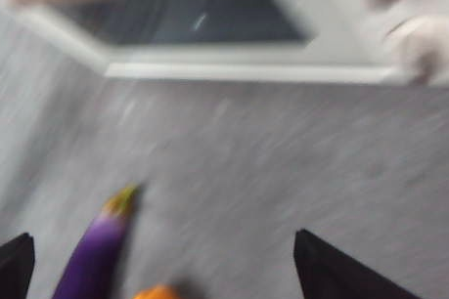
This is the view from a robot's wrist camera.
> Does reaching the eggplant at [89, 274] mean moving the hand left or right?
Left.
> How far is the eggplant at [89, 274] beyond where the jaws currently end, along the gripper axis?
8.6 in.
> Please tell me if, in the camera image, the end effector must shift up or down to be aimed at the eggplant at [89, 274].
Down.
